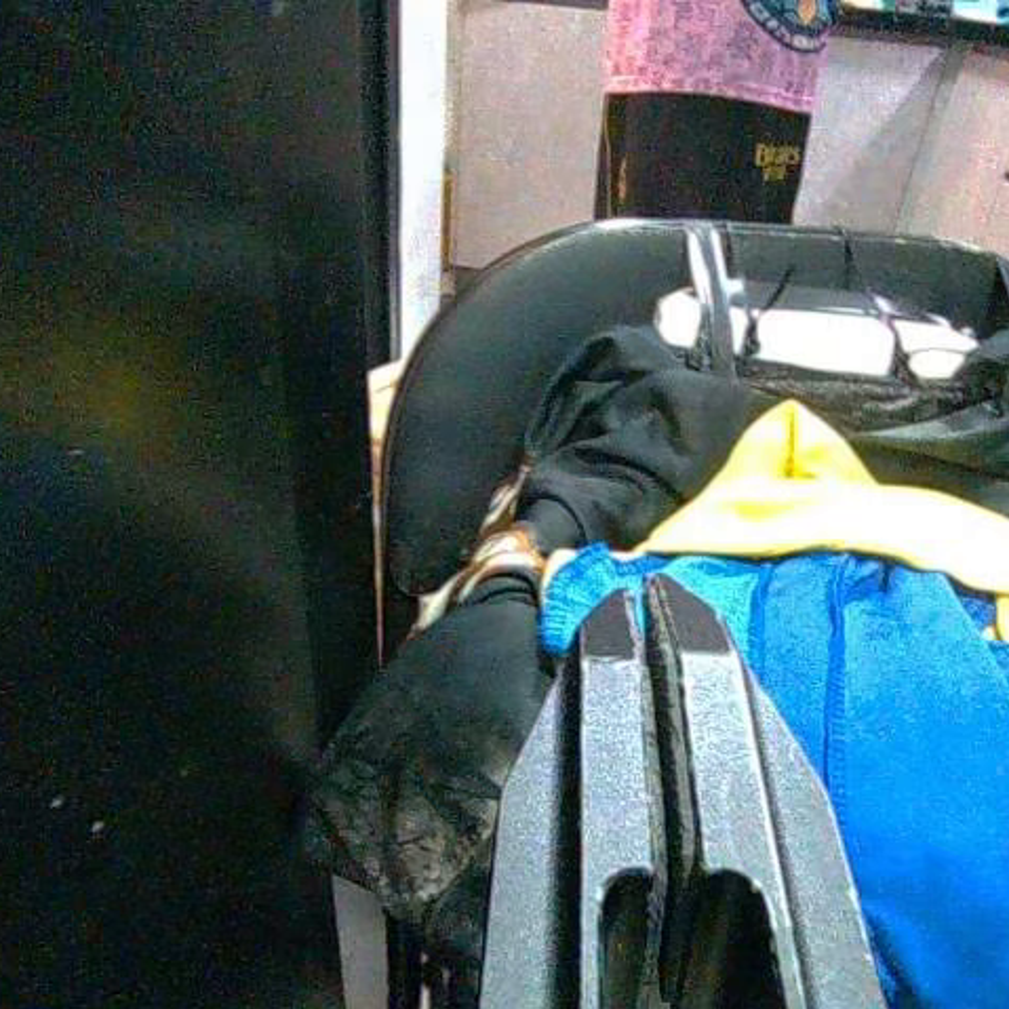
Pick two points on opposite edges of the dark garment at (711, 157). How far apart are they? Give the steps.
Actual span ≈ 26.2 cm
Edge pixels: (602, 155), (802, 160)
Apparent span = √((802 − 602)² + (160 − 155)²) = 200 px
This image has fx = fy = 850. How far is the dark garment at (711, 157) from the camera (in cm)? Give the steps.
Distance = focal length × actual span ÷ apparent span = 850 × 26.2 ÷ 200 = 111.3 cm
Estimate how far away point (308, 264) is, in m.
0.280
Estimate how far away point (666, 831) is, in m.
0.074
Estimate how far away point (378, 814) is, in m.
0.246
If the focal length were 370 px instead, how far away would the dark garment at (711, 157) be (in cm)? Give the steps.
Distance = focal length × actual span ÷ apparent span = 370 × 26.2 ÷ 200 = 48.5 cm
